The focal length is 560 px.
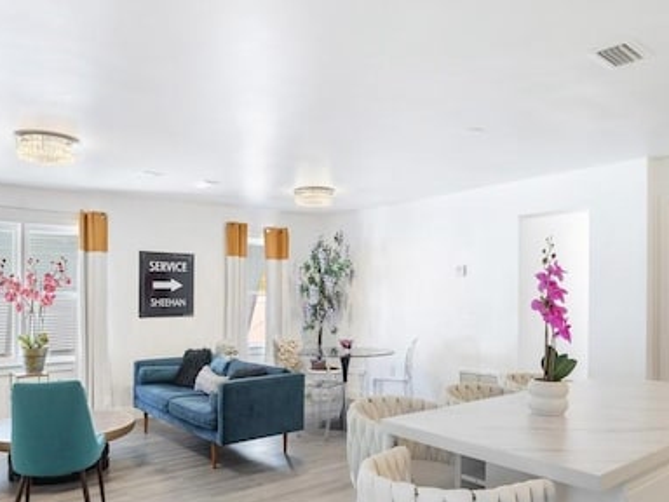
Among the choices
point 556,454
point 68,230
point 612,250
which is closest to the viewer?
point 556,454

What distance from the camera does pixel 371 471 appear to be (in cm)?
153

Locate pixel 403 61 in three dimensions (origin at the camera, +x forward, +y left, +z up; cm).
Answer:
(281, -33, 89)

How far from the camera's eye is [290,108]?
3.45 metres

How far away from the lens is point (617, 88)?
10.4 feet

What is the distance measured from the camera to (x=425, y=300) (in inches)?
262

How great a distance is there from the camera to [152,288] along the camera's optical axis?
6.53 m

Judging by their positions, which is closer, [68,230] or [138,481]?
[138,481]

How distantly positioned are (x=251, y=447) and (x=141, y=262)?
2594 mm

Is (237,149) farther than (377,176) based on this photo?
No

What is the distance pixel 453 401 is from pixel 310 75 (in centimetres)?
179

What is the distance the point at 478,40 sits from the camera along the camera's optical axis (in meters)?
2.60

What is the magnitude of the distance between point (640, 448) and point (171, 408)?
4.36 m

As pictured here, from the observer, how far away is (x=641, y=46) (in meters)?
2.66

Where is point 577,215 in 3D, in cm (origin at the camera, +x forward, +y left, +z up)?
(554, -233, 32)

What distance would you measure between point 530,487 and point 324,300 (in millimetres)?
6275

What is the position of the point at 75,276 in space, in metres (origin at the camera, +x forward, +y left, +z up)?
(6.00, 2.78, -0.29)

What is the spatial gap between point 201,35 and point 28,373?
3.21 meters

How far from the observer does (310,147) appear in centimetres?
434

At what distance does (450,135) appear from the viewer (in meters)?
4.09

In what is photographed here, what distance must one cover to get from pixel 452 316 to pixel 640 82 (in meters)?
3.60

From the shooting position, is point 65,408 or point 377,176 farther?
point 377,176

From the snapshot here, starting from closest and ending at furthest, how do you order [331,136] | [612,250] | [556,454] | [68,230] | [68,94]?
[556,454] < [68,94] < [331,136] < [612,250] < [68,230]
